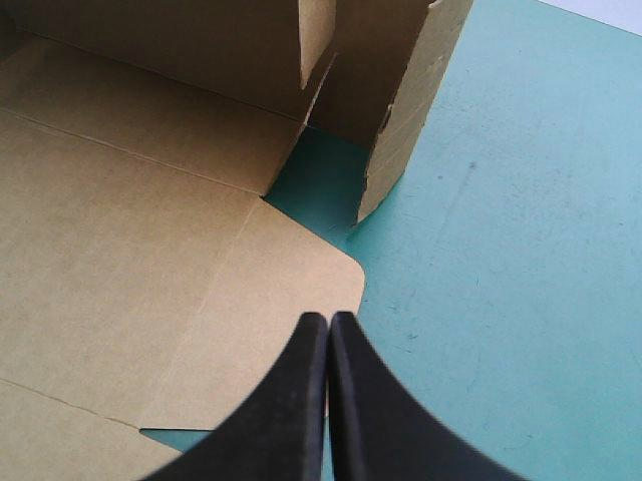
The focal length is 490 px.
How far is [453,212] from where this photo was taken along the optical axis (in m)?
0.411

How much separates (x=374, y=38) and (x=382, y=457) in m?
0.328

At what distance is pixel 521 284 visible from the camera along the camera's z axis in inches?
14.88

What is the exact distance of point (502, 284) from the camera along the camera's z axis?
1.231ft

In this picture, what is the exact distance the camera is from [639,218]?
44.0cm

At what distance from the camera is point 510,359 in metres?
0.338

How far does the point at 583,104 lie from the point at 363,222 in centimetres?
31.2

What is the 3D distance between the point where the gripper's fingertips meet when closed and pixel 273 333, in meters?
0.204

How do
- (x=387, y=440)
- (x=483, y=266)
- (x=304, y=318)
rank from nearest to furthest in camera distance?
(x=387, y=440), (x=304, y=318), (x=483, y=266)

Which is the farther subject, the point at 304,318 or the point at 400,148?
the point at 400,148

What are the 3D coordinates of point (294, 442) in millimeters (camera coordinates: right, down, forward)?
(-3, 31, 68)

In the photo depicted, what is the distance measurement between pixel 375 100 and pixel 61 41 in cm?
29.1

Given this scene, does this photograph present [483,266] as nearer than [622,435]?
No

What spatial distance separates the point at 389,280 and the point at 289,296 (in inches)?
2.98

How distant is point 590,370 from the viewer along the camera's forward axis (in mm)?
343

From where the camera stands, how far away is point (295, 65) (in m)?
0.389

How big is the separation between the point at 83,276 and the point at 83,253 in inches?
0.71

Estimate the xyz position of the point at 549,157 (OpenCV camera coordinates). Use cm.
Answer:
(21.7, -5.6, 47.2)

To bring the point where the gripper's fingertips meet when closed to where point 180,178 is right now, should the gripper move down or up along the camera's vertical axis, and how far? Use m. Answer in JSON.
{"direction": "up", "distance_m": 0.062}

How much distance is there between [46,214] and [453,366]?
0.296 metres

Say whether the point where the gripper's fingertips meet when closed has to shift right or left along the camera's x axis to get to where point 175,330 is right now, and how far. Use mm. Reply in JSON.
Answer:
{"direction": "left", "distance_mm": 92}

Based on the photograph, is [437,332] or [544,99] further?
[544,99]

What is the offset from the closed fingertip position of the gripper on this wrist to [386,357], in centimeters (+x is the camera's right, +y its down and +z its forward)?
(4.2, 5.9, 20.2)

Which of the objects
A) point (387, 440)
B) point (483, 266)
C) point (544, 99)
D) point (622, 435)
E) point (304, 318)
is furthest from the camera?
point (544, 99)

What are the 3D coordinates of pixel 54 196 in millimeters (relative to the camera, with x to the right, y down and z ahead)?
(-189, -14, 357)

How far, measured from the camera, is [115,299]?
317 mm

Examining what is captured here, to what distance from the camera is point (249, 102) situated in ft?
1.460
